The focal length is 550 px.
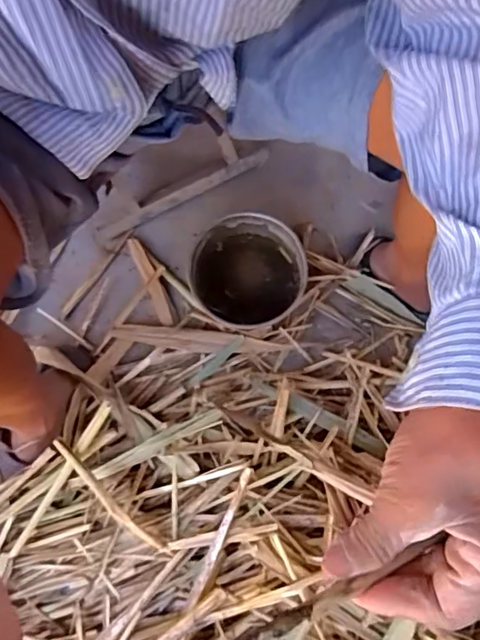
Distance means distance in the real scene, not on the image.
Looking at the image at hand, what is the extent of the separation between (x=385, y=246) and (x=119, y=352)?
1.351 ft

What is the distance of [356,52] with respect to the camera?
0.415 meters

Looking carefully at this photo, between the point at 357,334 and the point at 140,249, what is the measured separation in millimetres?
346

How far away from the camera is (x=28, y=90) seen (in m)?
0.338

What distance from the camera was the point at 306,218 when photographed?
834 millimetres

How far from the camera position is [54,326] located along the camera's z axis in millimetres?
811

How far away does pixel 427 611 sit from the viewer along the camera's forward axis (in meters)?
0.251

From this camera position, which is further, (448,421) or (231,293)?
(231,293)

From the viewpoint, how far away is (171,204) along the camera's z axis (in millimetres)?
836

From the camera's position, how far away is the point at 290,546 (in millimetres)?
640

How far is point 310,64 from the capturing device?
0.448 meters

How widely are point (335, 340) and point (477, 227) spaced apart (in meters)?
0.530

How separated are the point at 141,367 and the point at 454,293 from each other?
58.0cm

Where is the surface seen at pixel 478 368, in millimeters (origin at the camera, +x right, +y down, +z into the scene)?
(110, 22, 255)

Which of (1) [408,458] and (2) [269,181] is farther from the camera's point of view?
(2) [269,181]

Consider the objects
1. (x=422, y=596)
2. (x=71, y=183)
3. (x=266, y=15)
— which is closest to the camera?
(x=422, y=596)

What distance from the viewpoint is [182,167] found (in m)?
0.829

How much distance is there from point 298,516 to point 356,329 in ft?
0.895

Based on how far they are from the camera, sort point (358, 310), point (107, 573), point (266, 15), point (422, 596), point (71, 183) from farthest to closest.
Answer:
point (358, 310) → point (107, 573) → point (71, 183) → point (266, 15) → point (422, 596)

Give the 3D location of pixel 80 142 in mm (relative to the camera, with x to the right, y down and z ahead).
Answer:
(-130, -144, 443)

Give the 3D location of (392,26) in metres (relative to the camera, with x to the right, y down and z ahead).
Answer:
(0.097, -0.186, 0.339)

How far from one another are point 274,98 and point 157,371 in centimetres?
44.1

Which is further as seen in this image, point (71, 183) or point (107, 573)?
point (107, 573)
